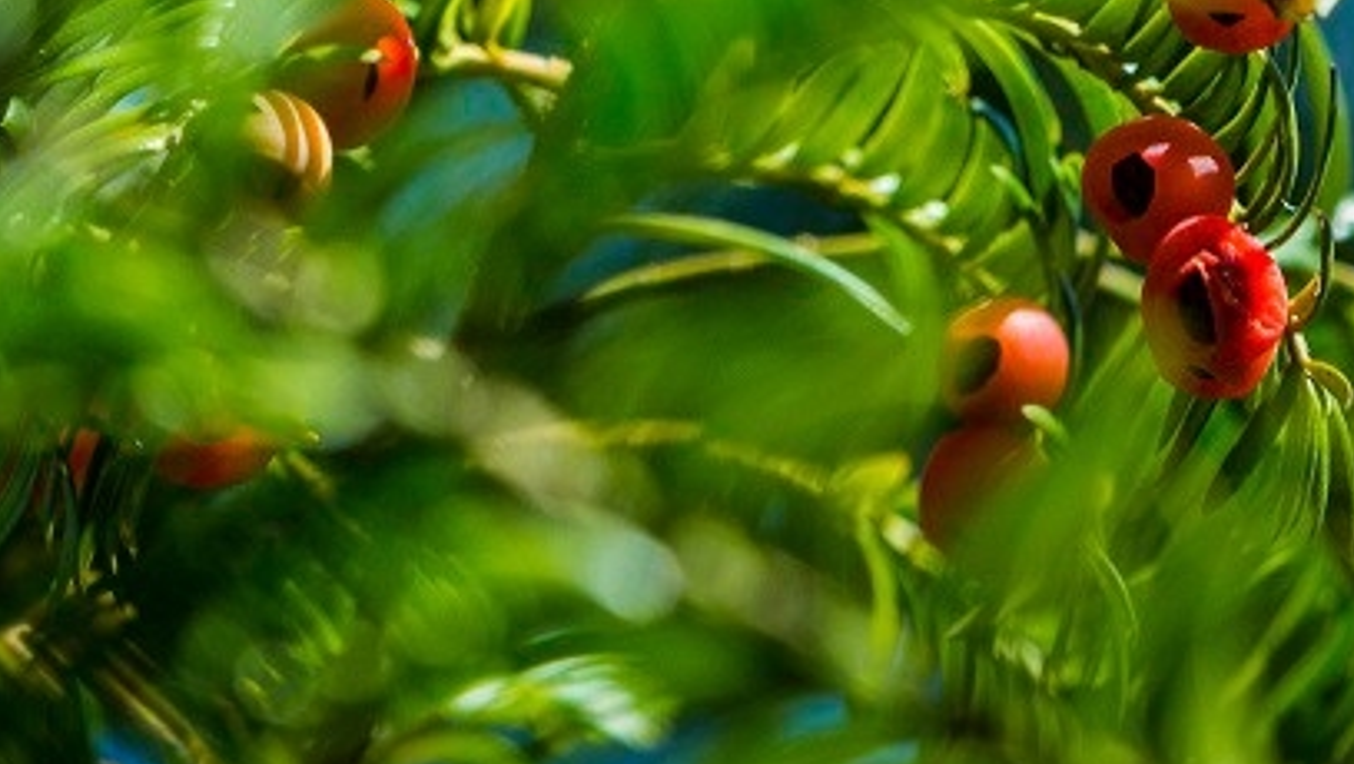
the pair of red berries near (1189, 254) major axis length = 21mm
the pair of red berries near (1189, 254) depth value = 317mm
